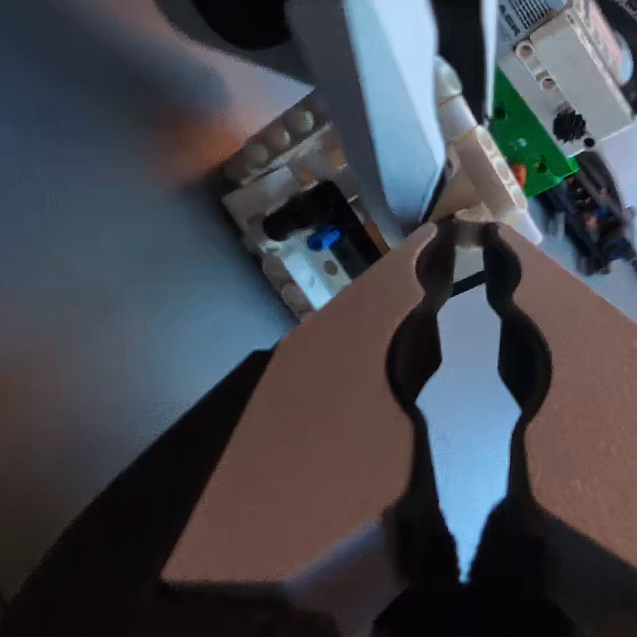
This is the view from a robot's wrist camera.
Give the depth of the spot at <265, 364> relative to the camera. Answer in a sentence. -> The distance between the lens and the spot at <265, 364> is 0.098 m.
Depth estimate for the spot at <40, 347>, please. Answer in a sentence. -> The range from the camera to the spot at <40, 347> is 0.124 m.
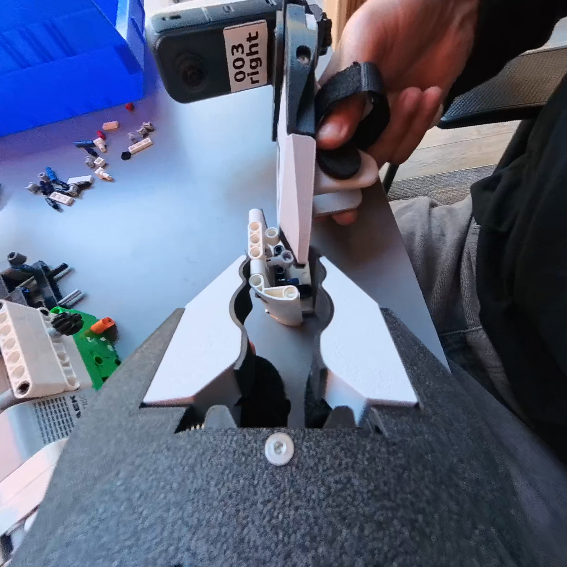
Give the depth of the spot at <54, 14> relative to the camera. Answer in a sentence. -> The distance between the lens and the spot at <54, 14> is 0.207 m.
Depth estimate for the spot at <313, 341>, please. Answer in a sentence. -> The range from the camera to the spot at <313, 341> is 0.157 m.
